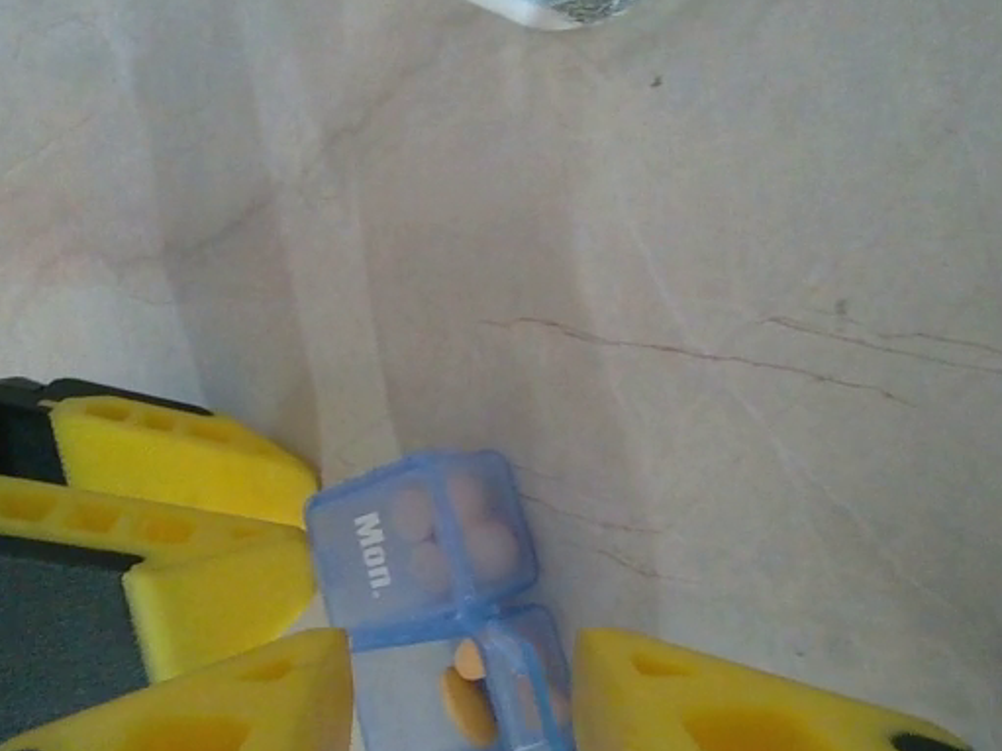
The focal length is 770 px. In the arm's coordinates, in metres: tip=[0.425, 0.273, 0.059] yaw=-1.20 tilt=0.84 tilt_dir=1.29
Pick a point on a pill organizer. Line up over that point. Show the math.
Pill organizer: pixel (426, 557)
Where the gripper would land: (648, 592)
Error right in the image ~ -0.029 m
Error up in the image ~ 0.006 m
Image right, in the arm's axes = (cos(yaw), sin(yaw)) = (cos(-1.20), sin(-1.20)) = (0.362, -0.932)
Image up, in the arm's axes = (-sin(yaw), cos(yaw)) = (0.932, 0.362)
Move = error right * image right + error up * image up = -0.029 * (0.362, -0.932) + 0.006 * (0.932, 0.362) = (-0.005, 0.029) m
New position = tip + move = (0.425, 0.273) + (-0.005, 0.029) = (0.420, 0.302) m
Length of the move = sqrt((-0.005)**2 + 0.029**2) = 0.029 m
Already lined up (within 0.02 m)? 0.029 >= 0.02, so no
